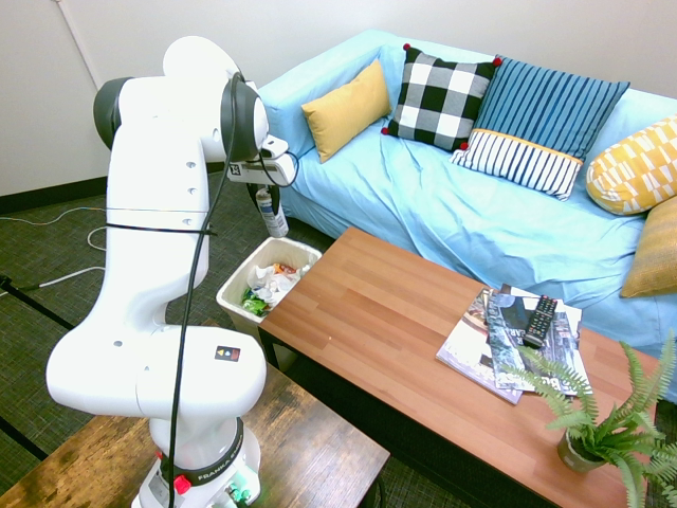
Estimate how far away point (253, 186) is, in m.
1.130
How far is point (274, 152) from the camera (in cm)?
101.3
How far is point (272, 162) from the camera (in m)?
1.035
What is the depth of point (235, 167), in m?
1.109
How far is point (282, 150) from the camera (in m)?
1.038
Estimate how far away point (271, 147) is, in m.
1.021
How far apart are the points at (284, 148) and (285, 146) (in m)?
0.008
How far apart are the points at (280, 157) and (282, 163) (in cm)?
1.8
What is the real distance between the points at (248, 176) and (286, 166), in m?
0.125
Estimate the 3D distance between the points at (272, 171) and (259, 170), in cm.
3.9
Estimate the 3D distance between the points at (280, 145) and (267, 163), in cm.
5.8
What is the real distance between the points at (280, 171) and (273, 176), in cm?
3.1
